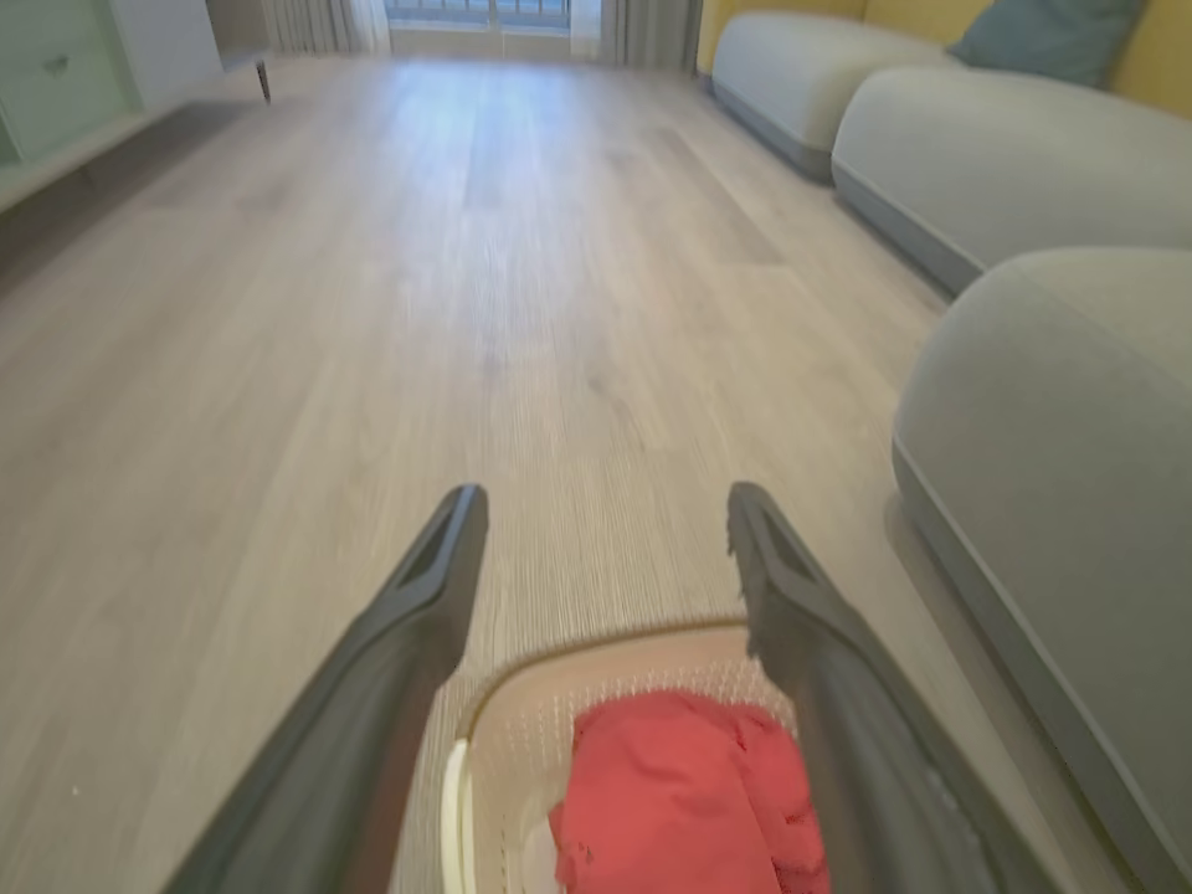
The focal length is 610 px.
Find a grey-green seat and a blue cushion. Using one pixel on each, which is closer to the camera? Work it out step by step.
Grey-green seat: at (1160, 424), depth ~ 39.3 cm
Blue cushion: at (1056, 39), depth ~ 143.1 cm
Depths: 39.3 < 143.1
Closer to the camera: grey-green seat
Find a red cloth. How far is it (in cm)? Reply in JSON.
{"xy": [686, 815], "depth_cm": 41.1}
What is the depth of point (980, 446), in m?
0.543
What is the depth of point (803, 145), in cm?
178.4
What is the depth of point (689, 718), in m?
0.461
